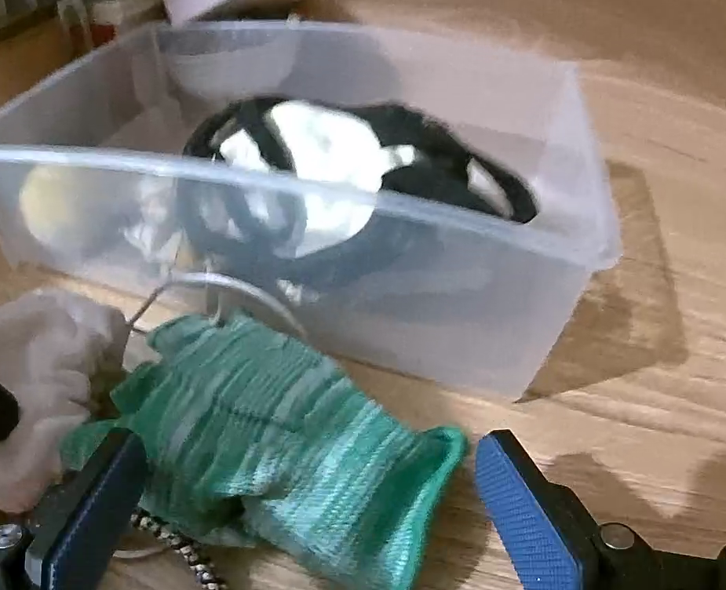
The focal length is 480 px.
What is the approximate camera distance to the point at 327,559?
0.346ft

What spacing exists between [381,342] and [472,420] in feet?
0.14

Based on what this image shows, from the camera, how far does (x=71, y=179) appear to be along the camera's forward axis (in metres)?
0.14

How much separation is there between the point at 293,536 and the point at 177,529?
3.6 centimetres

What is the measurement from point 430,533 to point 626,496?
7.0cm

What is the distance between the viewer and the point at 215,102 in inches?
11.24

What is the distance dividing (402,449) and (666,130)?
33.4 cm

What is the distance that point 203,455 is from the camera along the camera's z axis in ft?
0.37

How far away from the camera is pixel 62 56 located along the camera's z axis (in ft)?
0.73

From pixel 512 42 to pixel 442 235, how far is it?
0.868ft

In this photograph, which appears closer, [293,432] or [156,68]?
[293,432]

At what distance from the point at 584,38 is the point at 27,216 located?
35.5cm

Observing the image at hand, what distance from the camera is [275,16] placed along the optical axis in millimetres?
292

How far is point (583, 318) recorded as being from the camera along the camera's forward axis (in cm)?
19.0

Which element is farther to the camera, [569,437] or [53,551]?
[569,437]

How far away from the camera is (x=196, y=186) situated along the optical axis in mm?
130

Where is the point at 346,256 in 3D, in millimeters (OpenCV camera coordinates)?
(-5, -11, 134)

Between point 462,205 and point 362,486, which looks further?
point 462,205

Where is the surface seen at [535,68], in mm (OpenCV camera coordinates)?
(89, -113, 214)

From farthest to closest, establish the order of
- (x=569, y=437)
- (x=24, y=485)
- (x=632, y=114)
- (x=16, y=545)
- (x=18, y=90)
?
(x=632, y=114), (x=18, y=90), (x=569, y=437), (x=24, y=485), (x=16, y=545)

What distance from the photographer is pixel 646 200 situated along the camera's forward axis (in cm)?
25.7

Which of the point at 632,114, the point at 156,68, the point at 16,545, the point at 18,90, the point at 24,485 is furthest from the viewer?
the point at 632,114

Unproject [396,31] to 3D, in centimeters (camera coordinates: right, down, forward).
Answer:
(2.0, -13.7, 22.6)
